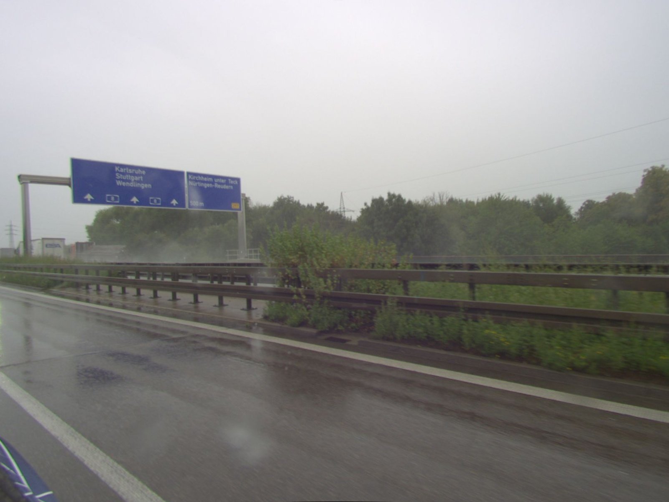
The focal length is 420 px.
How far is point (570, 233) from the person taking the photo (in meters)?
60.3

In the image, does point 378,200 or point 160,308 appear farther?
point 378,200

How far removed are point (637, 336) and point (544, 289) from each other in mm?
2337

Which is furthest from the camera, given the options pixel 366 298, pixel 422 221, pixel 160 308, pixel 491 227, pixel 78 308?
pixel 422 221

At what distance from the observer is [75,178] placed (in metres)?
35.1

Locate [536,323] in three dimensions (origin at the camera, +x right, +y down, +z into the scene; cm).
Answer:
(269, 94, 549)

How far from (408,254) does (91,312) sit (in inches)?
352

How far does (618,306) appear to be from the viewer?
205 inches

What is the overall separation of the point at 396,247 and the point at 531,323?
471 centimetres

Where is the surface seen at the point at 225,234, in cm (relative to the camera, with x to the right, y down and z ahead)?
(-1795, -273, 6961)

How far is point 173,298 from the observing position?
13.2 m

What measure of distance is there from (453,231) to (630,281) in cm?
5184

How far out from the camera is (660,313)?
4750 millimetres

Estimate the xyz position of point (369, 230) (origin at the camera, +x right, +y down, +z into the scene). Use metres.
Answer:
(4.37, -2.41, 51.06)

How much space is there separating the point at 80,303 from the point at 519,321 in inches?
558

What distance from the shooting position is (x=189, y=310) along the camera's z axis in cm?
1102

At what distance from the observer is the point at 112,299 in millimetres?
14873

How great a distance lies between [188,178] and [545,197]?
64912 mm

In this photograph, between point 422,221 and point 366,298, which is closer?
point 366,298

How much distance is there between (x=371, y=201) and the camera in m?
54.7

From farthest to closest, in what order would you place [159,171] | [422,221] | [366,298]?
[422,221] > [159,171] > [366,298]

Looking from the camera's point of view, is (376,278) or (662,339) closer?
(662,339)

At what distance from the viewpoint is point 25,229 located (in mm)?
32701
